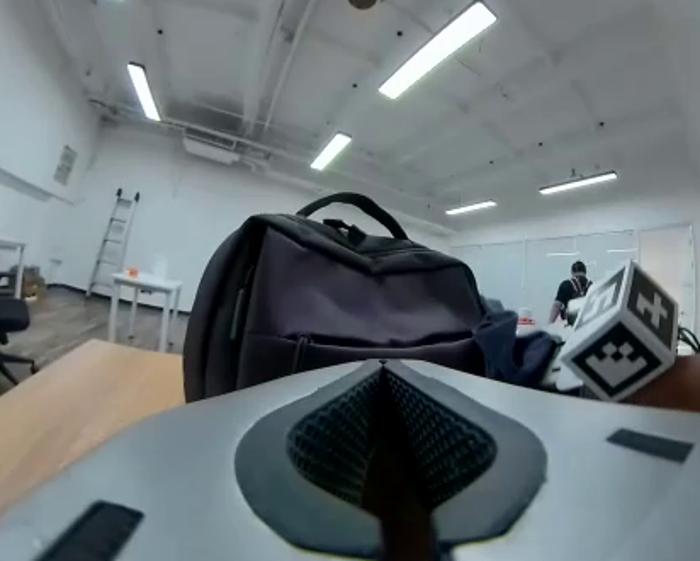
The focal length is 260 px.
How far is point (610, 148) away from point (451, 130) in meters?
2.883

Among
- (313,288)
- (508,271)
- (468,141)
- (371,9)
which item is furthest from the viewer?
(508,271)

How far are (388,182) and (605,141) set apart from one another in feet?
13.649

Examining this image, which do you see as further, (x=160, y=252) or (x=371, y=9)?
(x=160, y=252)

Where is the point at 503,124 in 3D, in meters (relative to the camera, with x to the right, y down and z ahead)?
(2.328, -2.325, 3.041)

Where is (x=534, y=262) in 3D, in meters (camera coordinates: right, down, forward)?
(3.597, -0.248, 4.317)

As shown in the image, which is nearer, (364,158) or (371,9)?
(371,9)

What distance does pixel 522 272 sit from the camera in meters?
4.500

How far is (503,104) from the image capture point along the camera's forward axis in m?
2.627

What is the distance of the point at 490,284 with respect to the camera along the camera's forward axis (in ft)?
16.536

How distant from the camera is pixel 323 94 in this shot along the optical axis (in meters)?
3.071

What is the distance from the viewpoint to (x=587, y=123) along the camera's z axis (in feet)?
7.846

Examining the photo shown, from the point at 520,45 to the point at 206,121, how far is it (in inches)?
187.57

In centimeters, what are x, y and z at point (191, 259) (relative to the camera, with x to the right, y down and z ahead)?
(-272.4, -29.2, 412.7)

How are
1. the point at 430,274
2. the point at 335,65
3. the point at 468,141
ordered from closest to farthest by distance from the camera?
the point at 430,274
the point at 335,65
the point at 468,141

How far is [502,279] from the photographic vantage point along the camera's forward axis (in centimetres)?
483.9

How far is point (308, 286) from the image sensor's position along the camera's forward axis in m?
0.215

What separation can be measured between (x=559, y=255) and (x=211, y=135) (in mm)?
6706

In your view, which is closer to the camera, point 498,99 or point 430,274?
point 430,274

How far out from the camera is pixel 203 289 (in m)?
0.188

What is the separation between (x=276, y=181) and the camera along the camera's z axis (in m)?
4.619

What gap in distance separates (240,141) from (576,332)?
4879 millimetres

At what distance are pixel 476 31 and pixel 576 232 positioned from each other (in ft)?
14.282
